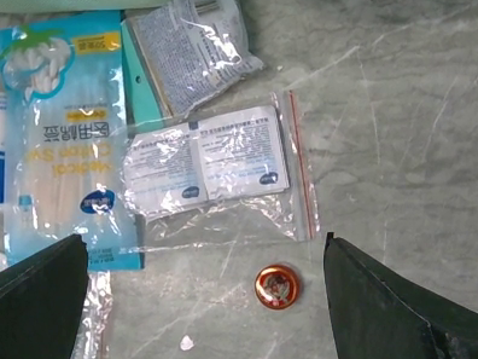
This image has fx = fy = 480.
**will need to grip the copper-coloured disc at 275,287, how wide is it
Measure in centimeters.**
About 3 centimeters

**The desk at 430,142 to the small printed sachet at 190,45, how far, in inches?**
About 6 inches

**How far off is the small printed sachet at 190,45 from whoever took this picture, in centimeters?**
About 28 centimeters

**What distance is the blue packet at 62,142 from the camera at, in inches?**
About 12 inches

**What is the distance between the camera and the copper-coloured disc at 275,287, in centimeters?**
About 28 centimeters

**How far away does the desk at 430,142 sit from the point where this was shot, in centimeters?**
About 26 centimeters

